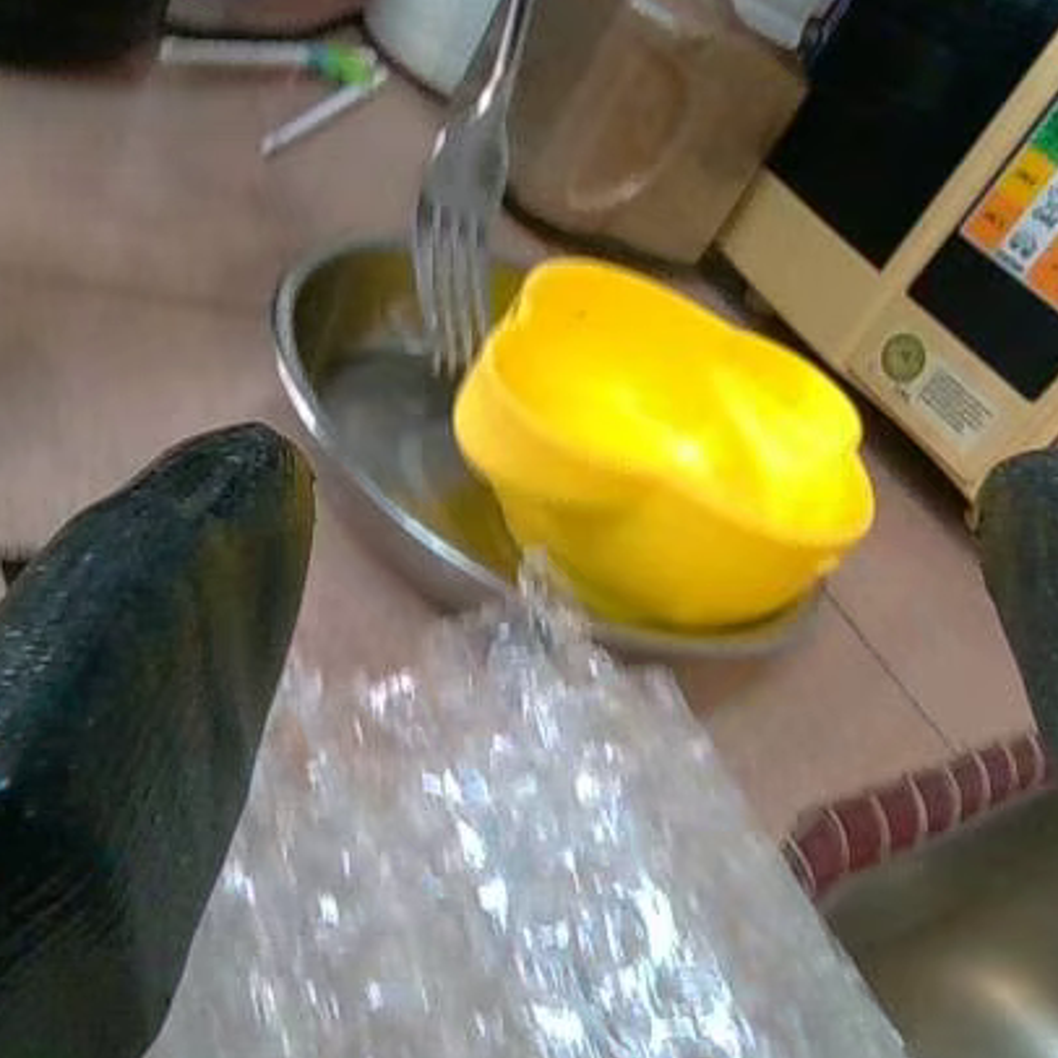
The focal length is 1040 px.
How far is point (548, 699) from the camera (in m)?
0.18
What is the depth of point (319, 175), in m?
0.40
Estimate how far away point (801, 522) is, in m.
0.27
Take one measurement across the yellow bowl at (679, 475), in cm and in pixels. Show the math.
Real size ≈ 9.9 cm
Edges: (473, 370), (840, 557)
Size in pixels = √((840 − 473)² + (557 − 370)²) = 412 px
